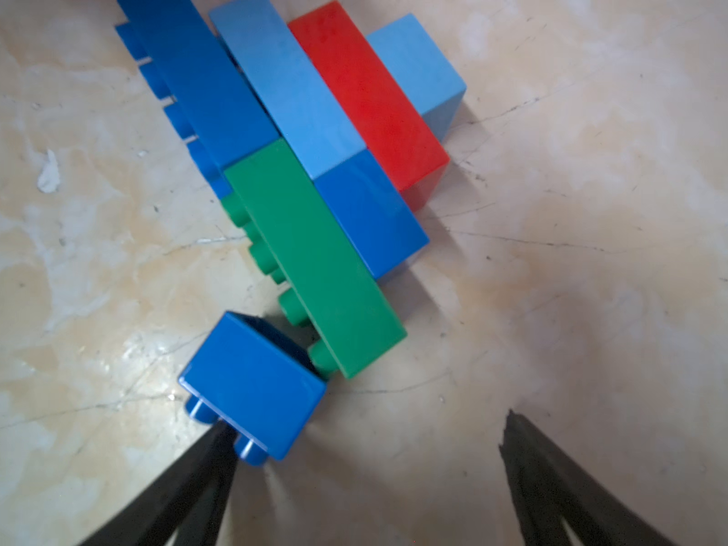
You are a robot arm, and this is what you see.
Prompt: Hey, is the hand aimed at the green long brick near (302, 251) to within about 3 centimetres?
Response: No.

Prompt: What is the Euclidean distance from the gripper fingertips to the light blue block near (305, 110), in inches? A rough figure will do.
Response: ~4 inches.

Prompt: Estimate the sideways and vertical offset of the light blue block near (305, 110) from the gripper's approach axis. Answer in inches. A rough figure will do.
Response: Left by 1 inch; up by 3 inches.

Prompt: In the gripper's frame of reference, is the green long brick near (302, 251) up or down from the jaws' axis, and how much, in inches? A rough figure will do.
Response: Up by 2 inches.

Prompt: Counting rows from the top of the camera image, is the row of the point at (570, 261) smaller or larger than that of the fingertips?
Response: The row number is smaller for the point at (570, 261).

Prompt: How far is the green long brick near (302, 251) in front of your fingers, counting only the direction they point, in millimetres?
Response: ~15 millimetres.

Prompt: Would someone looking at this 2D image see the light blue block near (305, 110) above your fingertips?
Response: Yes.

